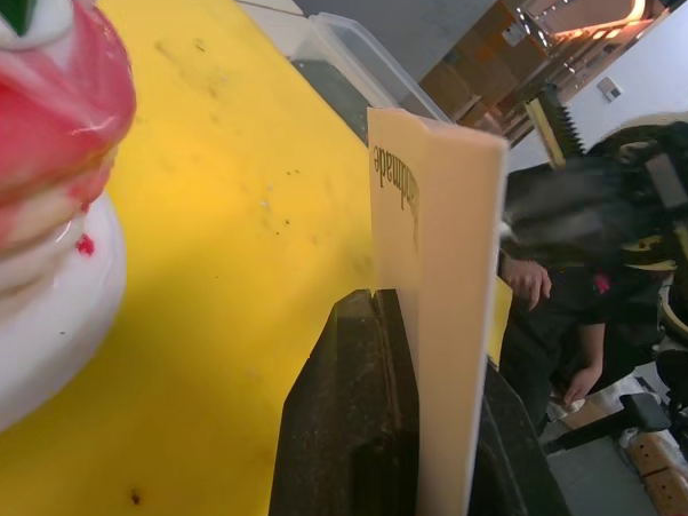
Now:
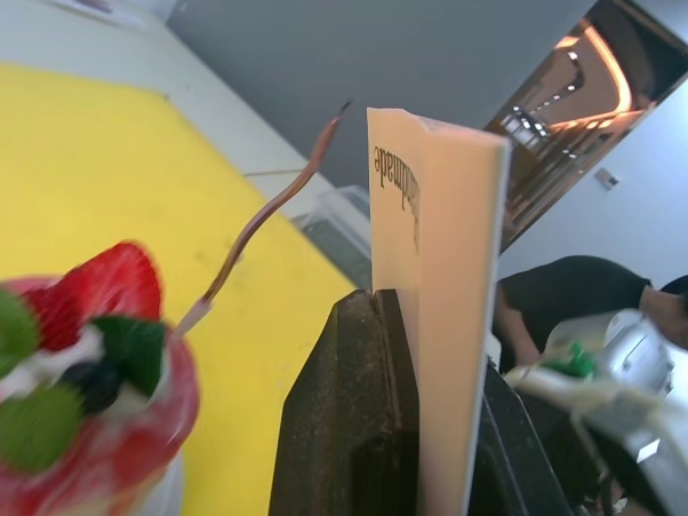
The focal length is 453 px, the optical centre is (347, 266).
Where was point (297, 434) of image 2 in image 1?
on the gripper
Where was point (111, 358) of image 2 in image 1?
out of view
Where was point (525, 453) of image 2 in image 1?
on the gripper
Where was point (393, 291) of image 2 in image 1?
on the gripper
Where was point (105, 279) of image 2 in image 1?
out of view
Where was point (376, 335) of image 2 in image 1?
on the gripper
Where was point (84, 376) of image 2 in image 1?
out of view
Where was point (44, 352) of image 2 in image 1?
out of view
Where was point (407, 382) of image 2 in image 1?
on the gripper
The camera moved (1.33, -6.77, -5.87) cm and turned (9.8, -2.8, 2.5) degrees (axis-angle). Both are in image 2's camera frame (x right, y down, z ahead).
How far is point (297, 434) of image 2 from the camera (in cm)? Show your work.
In image 1: it moves with the camera, so can't triangulate
Depth by eye ≈ 5.8 cm
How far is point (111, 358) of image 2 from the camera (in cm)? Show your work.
In image 1: out of view, so can't triangulate
Depth by eye ≈ 13.0 cm
